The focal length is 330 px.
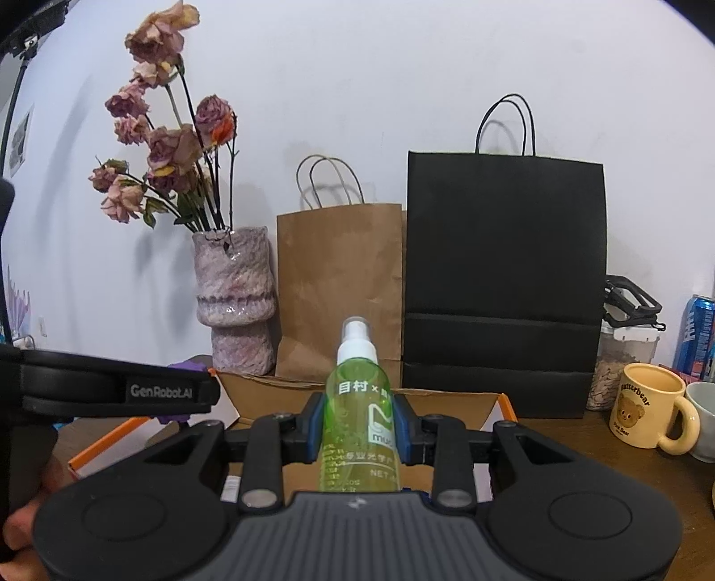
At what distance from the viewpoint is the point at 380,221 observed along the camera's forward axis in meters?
0.438

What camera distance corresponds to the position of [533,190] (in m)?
0.324

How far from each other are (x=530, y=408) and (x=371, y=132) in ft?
1.519

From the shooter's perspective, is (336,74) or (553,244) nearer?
(553,244)

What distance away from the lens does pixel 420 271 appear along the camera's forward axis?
0.386 metres

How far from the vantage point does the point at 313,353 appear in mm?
500

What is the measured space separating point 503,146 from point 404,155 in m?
0.154

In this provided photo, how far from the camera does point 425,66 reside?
15.93 inches

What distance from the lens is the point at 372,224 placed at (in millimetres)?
440

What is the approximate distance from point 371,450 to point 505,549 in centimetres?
6.9

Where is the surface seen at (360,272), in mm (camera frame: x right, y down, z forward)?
(2, -69, 453)

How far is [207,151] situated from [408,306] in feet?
1.096

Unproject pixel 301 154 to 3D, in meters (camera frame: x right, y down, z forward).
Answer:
(-0.097, -0.282, 0.501)

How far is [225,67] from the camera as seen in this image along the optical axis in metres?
0.490

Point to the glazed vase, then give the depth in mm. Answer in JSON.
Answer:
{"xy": [235, 294], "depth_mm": 463}

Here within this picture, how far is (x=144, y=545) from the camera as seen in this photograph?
0.118 ft

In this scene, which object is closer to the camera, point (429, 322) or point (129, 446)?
point (129, 446)

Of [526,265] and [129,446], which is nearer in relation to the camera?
[129,446]
